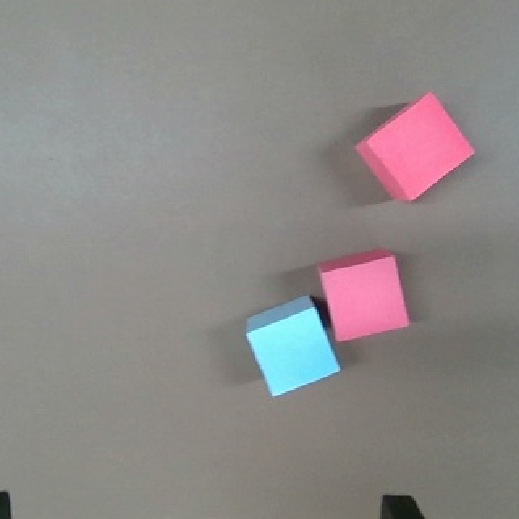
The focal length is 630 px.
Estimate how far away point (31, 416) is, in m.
0.599
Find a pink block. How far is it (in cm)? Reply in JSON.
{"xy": [421, 143], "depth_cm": 48.8}
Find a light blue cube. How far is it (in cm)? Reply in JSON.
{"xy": [288, 340], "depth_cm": 51.6}
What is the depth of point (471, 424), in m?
0.586
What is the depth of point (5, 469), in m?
0.609
